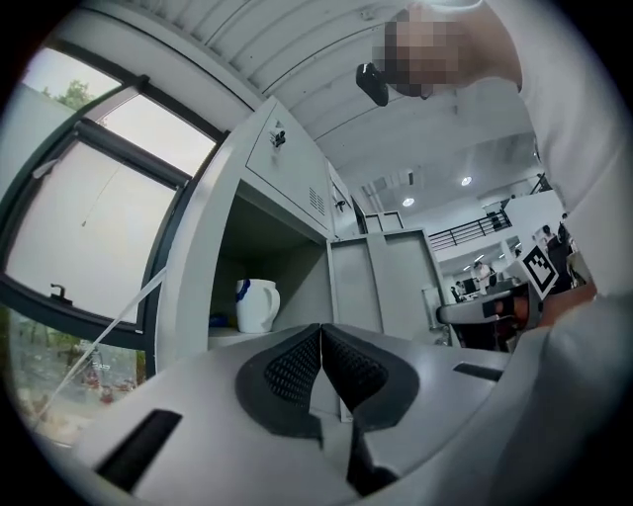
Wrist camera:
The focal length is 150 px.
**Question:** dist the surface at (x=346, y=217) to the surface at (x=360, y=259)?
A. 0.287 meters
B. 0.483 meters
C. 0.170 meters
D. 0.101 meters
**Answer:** A. 0.287 meters

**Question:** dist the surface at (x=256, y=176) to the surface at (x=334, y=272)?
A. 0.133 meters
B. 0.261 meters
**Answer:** B. 0.261 meters

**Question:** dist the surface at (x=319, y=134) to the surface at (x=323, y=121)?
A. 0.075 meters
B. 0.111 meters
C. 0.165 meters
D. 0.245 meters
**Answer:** C. 0.165 meters

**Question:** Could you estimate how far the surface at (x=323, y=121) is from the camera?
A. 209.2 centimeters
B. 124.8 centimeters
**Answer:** B. 124.8 centimeters

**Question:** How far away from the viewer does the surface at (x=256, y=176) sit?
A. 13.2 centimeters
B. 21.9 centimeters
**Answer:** B. 21.9 centimeters

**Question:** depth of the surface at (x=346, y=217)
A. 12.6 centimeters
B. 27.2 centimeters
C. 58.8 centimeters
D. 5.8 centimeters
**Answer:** C. 58.8 centimeters

